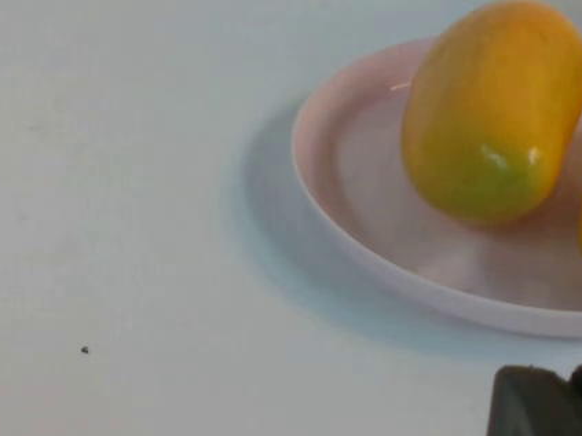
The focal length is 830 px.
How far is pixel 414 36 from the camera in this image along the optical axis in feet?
1.513

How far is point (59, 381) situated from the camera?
0.886 feet

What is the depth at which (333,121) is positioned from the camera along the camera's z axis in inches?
14.78

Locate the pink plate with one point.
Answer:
(352, 201)

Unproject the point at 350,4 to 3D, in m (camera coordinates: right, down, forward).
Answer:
(0.033, -0.122, 0.490)

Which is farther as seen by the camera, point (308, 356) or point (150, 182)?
point (150, 182)

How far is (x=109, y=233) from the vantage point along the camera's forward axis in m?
0.329

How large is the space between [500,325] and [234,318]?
0.090m

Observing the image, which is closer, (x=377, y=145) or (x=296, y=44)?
(x=377, y=145)

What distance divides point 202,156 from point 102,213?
0.057 metres

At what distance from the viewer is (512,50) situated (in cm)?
30.9

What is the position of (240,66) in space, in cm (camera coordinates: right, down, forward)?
(-2.6, -7.8, 43.4)

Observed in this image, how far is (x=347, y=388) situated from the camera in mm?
272

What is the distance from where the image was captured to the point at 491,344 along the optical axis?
0.947ft

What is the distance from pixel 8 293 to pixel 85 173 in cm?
7.6

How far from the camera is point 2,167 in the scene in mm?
362

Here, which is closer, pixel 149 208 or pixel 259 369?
pixel 259 369

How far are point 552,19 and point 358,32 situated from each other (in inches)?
5.86
